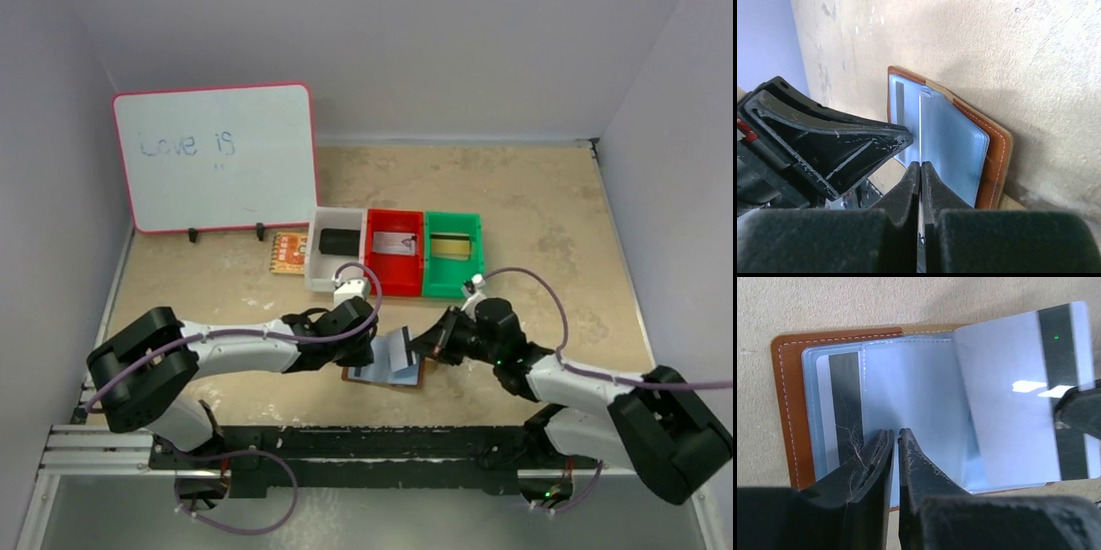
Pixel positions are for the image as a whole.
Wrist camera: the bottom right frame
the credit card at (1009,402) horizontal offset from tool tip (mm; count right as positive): +54
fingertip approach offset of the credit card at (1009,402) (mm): 8
